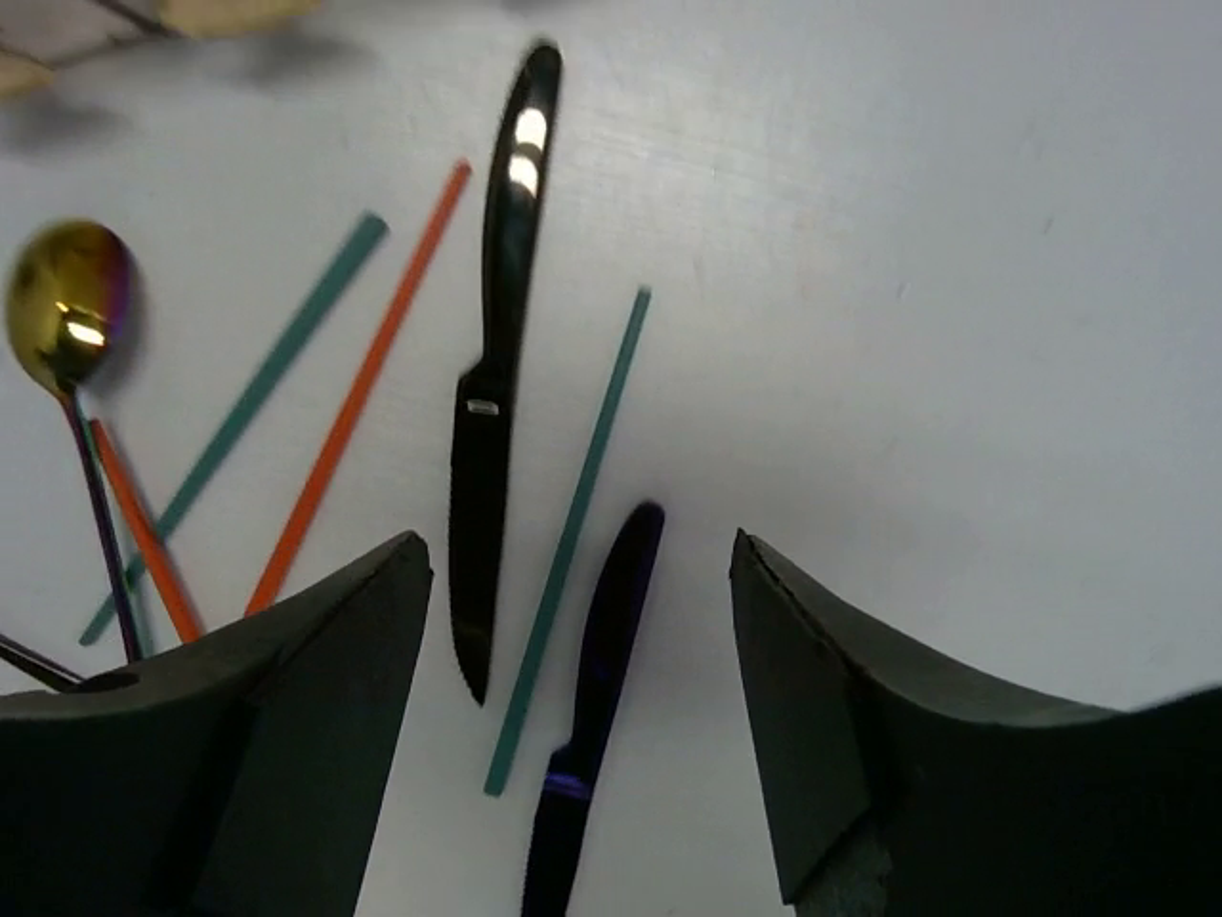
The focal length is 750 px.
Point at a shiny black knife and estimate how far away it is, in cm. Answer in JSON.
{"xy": [501, 363], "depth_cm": 24.2}
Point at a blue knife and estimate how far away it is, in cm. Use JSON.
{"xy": [602, 669], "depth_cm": 26.4}
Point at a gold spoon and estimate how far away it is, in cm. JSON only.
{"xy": [67, 306], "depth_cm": 22.8}
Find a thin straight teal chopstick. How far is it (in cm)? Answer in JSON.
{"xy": [573, 535], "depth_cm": 25.6}
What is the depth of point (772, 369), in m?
0.242
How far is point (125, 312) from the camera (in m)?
0.238
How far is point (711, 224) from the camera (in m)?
0.233
